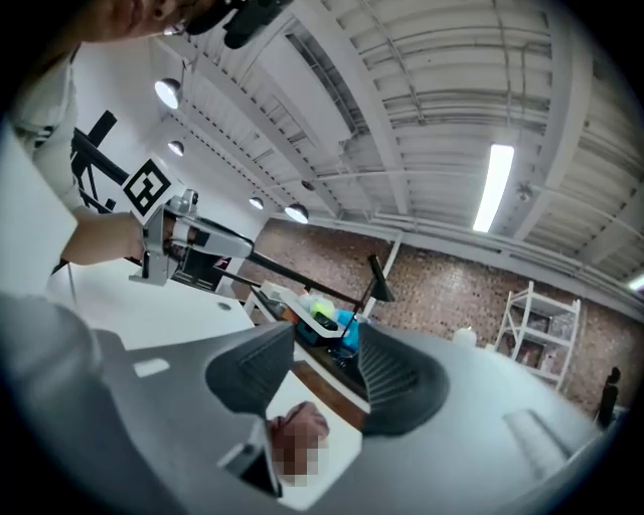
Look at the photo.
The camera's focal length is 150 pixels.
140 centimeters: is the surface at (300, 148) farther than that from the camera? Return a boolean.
True
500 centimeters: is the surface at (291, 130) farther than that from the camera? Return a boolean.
False
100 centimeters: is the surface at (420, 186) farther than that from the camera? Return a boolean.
True
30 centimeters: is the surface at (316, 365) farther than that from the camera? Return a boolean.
True
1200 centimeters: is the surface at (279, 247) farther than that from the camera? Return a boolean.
False
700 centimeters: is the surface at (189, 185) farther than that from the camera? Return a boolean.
False
